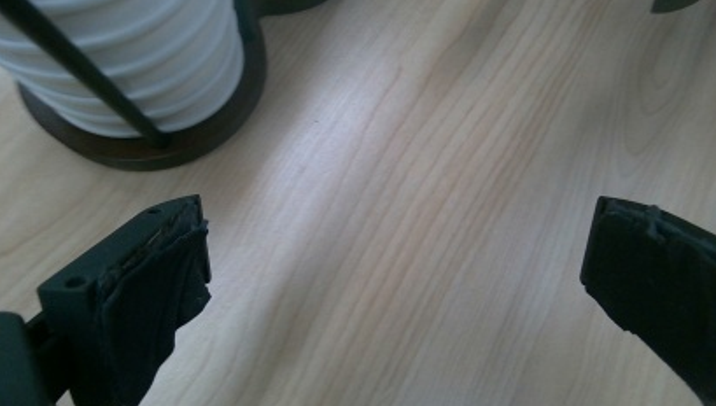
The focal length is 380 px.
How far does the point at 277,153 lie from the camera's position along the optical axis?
178 millimetres

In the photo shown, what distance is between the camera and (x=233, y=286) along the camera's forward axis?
158mm

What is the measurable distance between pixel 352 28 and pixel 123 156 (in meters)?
0.130

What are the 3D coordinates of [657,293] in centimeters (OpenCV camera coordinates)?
(5.6, 1.7, 7.1)

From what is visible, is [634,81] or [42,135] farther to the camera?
[634,81]

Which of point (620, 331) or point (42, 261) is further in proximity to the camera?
point (620, 331)

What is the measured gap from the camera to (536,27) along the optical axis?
221 millimetres

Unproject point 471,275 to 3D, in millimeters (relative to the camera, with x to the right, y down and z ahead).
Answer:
(52, 33, 173)

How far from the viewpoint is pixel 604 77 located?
21.6 centimetres

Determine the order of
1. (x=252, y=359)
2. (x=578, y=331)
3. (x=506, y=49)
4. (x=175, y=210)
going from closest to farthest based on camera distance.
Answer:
(x=175, y=210), (x=252, y=359), (x=578, y=331), (x=506, y=49)

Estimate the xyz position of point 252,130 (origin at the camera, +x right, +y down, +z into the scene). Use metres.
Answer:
(-0.050, -0.034, 0.180)

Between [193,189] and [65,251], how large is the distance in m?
0.055

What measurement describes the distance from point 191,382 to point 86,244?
0.236 ft

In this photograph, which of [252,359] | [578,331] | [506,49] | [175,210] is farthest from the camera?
[506,49]

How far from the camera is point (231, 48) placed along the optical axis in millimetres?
155

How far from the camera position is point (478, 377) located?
0.160 metres

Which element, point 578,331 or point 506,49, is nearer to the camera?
point 578,331

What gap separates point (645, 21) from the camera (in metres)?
0.234

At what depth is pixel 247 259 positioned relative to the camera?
0.532 feet

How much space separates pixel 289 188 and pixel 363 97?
0.199 feet

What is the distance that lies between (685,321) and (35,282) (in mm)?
204

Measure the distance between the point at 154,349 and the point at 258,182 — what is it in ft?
0.361

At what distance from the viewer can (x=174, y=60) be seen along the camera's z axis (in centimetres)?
12.8
